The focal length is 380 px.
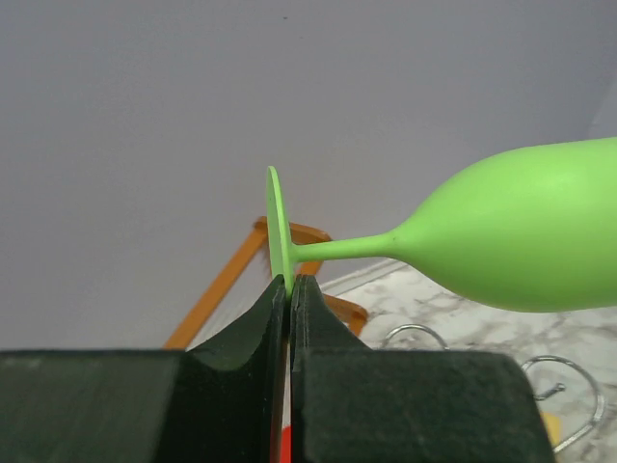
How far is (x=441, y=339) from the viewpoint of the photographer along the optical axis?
25.77 inches

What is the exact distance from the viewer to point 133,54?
15.62 inches

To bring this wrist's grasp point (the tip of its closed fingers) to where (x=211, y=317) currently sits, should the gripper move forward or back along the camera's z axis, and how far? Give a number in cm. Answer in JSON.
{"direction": "forward", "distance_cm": 25.7}

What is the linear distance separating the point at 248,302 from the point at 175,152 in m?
0.218

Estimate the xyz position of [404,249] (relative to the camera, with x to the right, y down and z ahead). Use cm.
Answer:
(4.1, 0.6, 16.7)

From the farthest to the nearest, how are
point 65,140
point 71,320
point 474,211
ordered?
1. point 71,320
2. point 65,140
3. point 474,211

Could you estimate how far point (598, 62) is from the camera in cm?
68.1

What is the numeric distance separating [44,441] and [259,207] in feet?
1.884

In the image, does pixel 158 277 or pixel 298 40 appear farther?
pixel 158 277

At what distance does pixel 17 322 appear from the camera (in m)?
0.556

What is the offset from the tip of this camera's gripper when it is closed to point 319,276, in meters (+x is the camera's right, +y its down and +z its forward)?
(0.022, 0.061, 0.612)

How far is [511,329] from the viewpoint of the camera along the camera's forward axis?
2.141 feet

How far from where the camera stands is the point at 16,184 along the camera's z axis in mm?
434

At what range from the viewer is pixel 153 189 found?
50.7 cm

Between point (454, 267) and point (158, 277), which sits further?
point (158, 277)

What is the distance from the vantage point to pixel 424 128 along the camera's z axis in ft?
2.048

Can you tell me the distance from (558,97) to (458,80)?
0.857 ft

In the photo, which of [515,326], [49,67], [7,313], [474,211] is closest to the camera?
[474,211]

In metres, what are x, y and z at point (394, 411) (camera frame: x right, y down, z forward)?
(0.007, 0.014, 0.031)

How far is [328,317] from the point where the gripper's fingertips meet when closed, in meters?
0.052

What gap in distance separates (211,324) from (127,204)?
222mm

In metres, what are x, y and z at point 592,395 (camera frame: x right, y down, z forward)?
(0.422, 0.240, 0.563)

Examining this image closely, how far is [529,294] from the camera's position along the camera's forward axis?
0.155m

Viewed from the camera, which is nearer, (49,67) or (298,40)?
(49,67)

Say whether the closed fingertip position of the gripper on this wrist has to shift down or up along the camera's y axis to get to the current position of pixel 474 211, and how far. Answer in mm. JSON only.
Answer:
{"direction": "up", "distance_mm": 29}

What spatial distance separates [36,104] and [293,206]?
0.358 meters

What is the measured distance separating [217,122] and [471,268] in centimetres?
40.7
